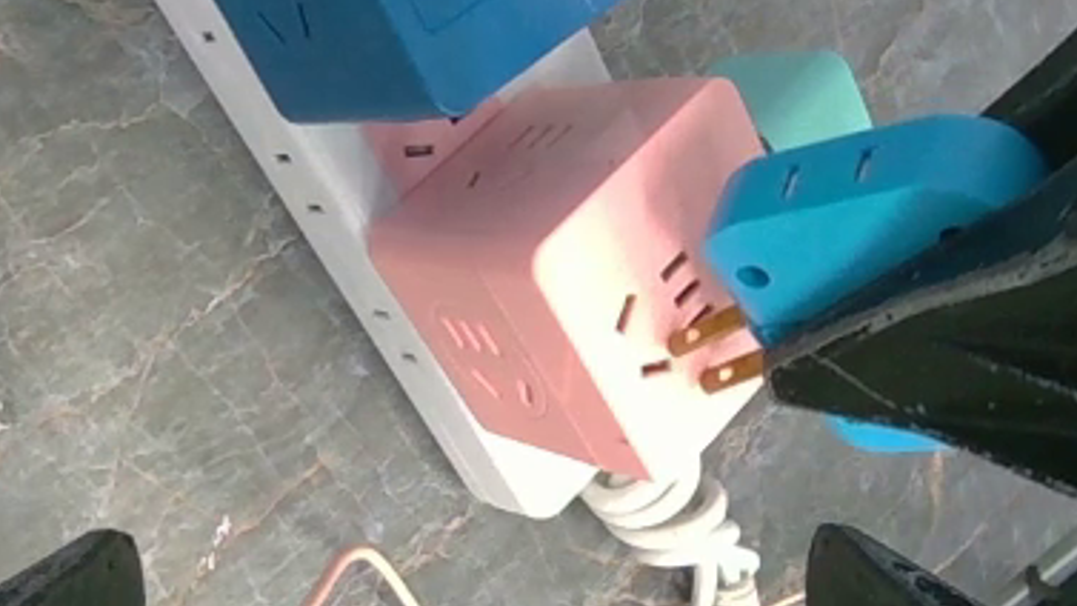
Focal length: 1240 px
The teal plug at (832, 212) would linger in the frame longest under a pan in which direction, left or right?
right
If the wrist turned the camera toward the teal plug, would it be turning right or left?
right
